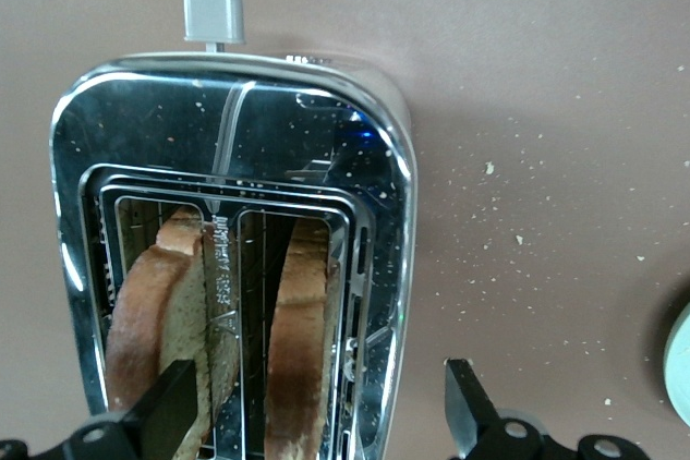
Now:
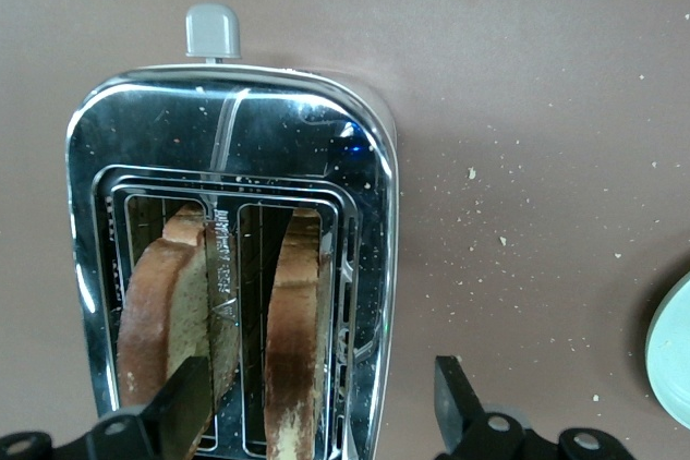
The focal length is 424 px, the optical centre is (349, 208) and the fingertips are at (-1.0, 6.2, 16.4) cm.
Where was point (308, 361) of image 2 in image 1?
[314, 391]
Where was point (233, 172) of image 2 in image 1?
[233, 176]
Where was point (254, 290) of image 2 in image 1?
[256, 297]
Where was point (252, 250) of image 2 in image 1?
[254, 254]
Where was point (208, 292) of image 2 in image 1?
[206, 302]
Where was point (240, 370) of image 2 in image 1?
[240, 383]
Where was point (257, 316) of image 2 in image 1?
[259, 323]
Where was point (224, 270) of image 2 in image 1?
[223, 281]
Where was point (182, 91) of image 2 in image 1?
[177, 83]
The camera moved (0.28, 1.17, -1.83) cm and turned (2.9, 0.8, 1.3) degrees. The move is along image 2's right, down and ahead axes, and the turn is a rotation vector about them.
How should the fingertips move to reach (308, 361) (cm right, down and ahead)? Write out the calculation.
In image 1: (314, 391)
Lens distortion: small
With the camera's turn undone = (314, 391) rotated by (-2.9, -0.8, -1.3) degrees = (312, 418)
Disparity in y = 418 − 361 = 57 px
Pixels from centre = 418 − 208 = 210 px
Depth = (focal length × move down − pixels from centre × move ahead) / disparity = (424 × 1.17 − 210 × (-1.83)) / 57 = (496.08 − (-384.3)) / 57 = 880.38 / 57 = 15.4 cm
Right of the camera = (x − centre x) × depth / focal length = (308 − 349) × 15.4 / 424 = -1.5 cm
Down from the camera = (y − centre y) × depth / focal length = (361 − 208) × 15.4 / 424 = 5.6 cm
From the fingertips = (right, down, depth) − fingertips = (-1.5, 5.6, 15.4) − (-1.0, 6.2, 16.4) = (-0.5, -0.6, -1.0) cm
Would the fingertips close on that exact spot? yes
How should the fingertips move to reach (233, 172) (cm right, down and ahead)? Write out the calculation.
In image 1: (233, 176)
Lens distortion: small
With the camera's turn undone = (233, 176) rotated by (-2.9, -0.8, -1.3) degrees = (226, 200)
Disparity in y = 200 − 172 = 28 px
Pixels from centre = 200 − 208 = -8 px
Depth = (focal length × move down − pixels from centre × move ahead) / disparity = (424 × 1.17 − (-8) × (-1.83)) / 28 = (496.08 − 14.64) / 28 = 481.44 / 28 = 17.2 cm
Right of the camera = (x − centre x) × depth / focal length = (233 − 349) × 17.2 / 424 = -4.7 cm
Down from the camera = (y − centre y) × depth / focal length = (172 − 208) × 17.2 / 424 = -1.5 cm
From the fingertips = (right, down, depth) − fingertips = (-4.7, -1.5, 17.2) − (-1.0, 6.2, 16.4) = (-3.7, -7.7, 0.8) cm
Would the fingertips close on that exact spot? no
